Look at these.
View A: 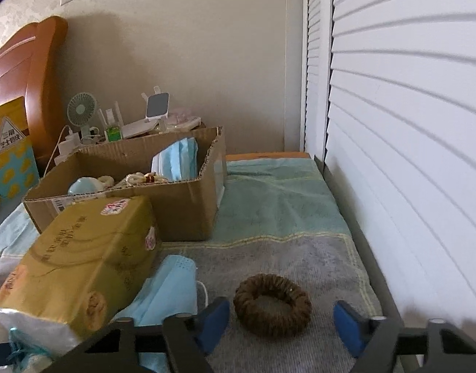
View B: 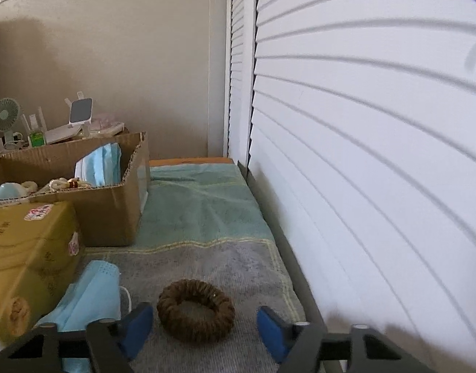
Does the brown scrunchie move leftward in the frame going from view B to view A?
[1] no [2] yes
[1]
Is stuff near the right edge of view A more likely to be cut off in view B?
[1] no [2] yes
[1]
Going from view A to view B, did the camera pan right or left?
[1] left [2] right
[2]
